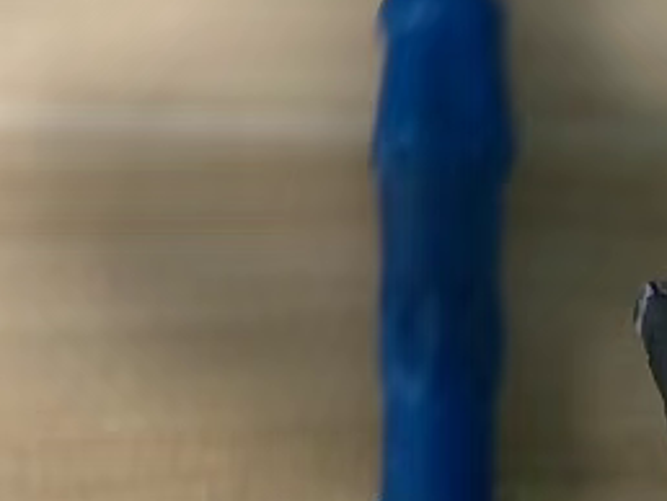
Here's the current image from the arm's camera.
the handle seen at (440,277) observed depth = 13.9 cm
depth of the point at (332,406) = 14.9 cm
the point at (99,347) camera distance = 14.9 cm
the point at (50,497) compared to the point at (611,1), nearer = The point at (50,497)
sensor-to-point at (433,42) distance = 14.4 cm
